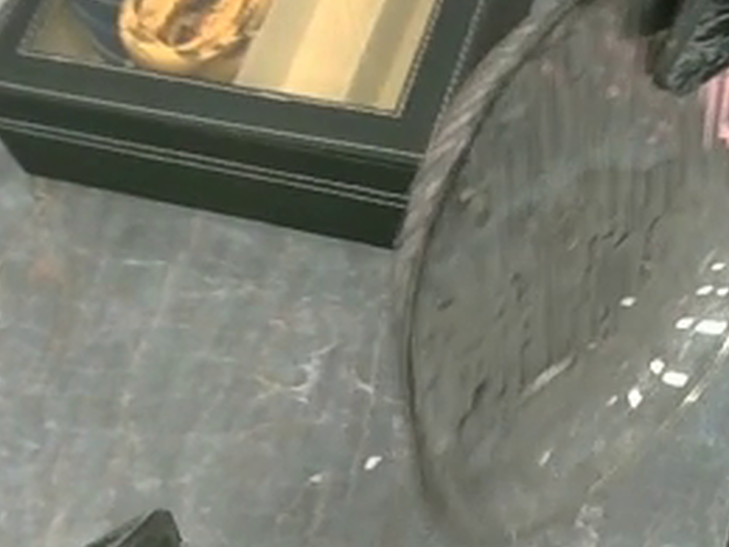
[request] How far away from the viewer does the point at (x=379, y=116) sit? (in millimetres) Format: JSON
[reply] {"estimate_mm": 521}
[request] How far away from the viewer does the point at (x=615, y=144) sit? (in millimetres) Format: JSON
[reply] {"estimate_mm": 266}
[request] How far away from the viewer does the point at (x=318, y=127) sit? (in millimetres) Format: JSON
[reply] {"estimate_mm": 522}
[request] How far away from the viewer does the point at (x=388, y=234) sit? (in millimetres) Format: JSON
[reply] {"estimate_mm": 562}
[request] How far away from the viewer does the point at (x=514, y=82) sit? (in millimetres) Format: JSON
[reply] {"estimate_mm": 221}
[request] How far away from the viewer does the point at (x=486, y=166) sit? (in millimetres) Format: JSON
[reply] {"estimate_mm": 226}
